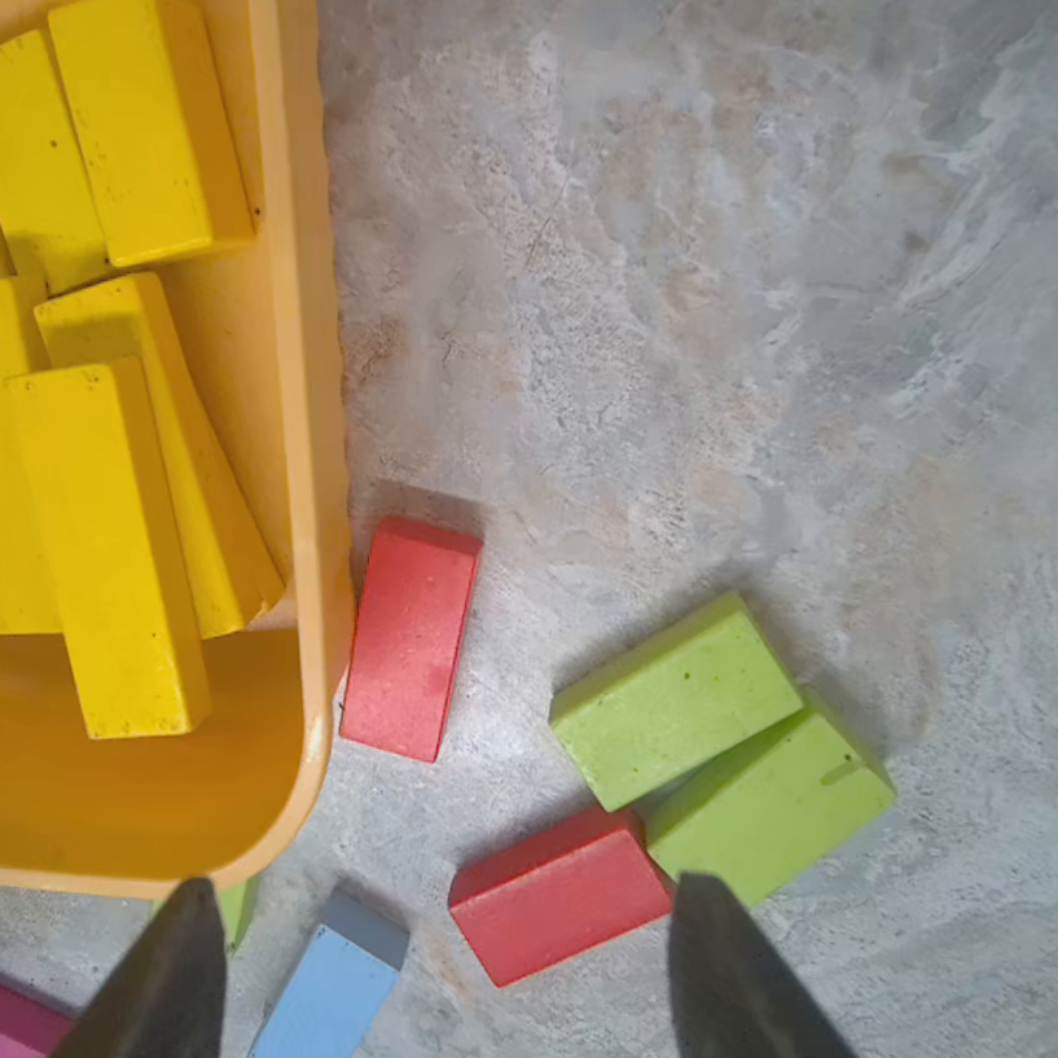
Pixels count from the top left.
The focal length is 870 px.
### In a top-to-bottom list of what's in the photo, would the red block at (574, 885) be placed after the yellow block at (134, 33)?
Yes.

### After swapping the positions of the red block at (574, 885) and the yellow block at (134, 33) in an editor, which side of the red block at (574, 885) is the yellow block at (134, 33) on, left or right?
Right.

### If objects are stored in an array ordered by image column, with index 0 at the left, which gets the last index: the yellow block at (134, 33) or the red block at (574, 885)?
The red block.

